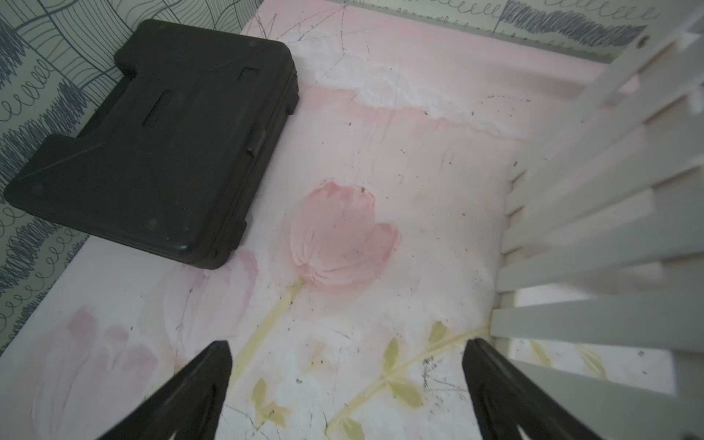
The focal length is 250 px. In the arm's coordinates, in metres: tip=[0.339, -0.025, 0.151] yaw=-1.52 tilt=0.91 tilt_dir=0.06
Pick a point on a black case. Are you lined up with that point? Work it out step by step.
Black case: pixel (152, 182)
Spot straight below the gripper: (351, 345)
Error right in the picture ≈ -0.162 m
Error up in the picture ≈ 0.116 m
Picture right, in the arm's axes = (cos(yaw), sin(yaw)) = (cos(-1.52), sin(-1.52)) = (0.051, -0.999)
Picture up, in the arm's axes = (-sin(yaw), cos(yaw)) = (0.999, 0.051)
Move = error right × picture right + error up × picture up = -0.162 × (0.051, -0.999) + 0.116 × (0.999, 0.051) = (0.108, 0.168) m
New position = tip + move = (0.339, -0.025) + (0.108, 0.168) = (0.447, 0.143) m
Distance to move = √(0.108² + 0.168²) = 0.200 m
Lined up (within 0.02 m)? 0.200 ≥ 0.02, so no
